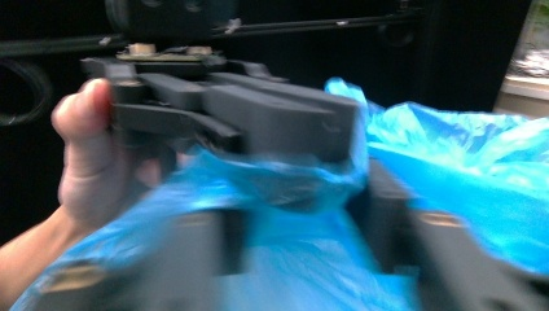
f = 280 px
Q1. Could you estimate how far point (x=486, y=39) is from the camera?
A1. 1145 mm from the camera.

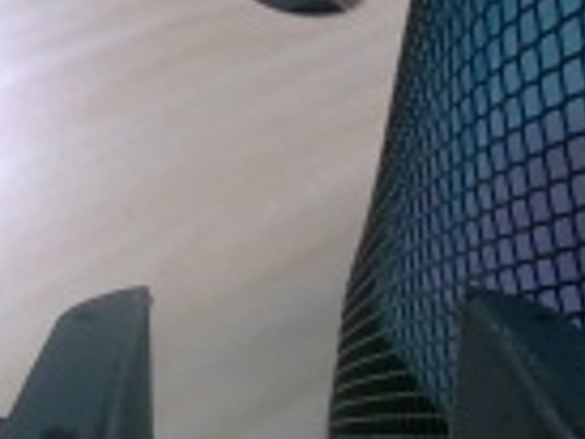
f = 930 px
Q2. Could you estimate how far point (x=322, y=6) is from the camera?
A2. 375 mm from the camera.

